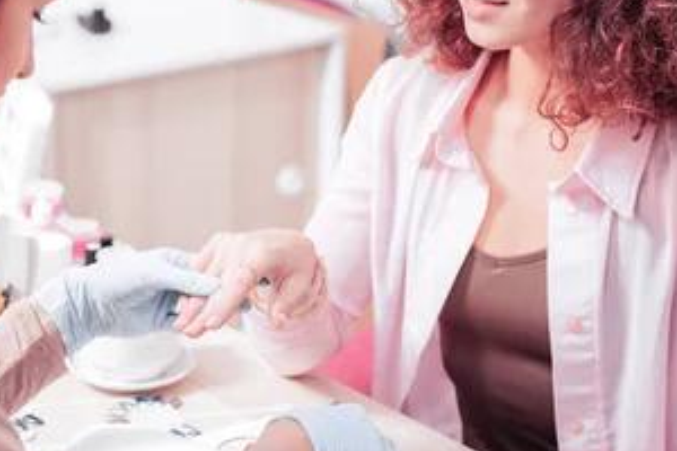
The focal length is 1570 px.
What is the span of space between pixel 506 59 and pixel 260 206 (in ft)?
5.24

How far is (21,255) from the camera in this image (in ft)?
5.53

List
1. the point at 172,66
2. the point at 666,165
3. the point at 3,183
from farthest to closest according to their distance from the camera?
the point at 172,66
the point at 3,183
the point at 666,165

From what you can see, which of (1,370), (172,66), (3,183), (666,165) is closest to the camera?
(1,370)

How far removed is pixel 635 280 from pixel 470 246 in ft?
0.60

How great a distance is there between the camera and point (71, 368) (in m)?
1.52

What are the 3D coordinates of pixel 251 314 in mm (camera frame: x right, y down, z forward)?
(-88, 90, 1585)

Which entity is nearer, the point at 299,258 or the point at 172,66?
the point at 299,258

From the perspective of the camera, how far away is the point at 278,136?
10.7 ft

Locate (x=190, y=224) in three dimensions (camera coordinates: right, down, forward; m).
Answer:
(-0.30, 0.00, 3.19)

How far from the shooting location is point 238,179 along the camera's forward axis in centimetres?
323

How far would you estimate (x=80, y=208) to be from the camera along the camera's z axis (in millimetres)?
2964

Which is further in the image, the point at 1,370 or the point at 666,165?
the point at 666,165

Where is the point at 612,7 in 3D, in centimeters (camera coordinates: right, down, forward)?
(26, -21, 155)

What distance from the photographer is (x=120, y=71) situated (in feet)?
9.48

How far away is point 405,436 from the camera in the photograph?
1.46m

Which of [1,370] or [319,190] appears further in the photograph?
[319,190]

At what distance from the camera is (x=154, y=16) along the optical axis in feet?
10.8

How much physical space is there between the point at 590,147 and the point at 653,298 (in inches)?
6.4

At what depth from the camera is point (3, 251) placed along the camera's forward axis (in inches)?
66.2

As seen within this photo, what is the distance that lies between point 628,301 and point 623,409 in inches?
4.5

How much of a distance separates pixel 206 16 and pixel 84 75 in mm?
530

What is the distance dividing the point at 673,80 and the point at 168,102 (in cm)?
161
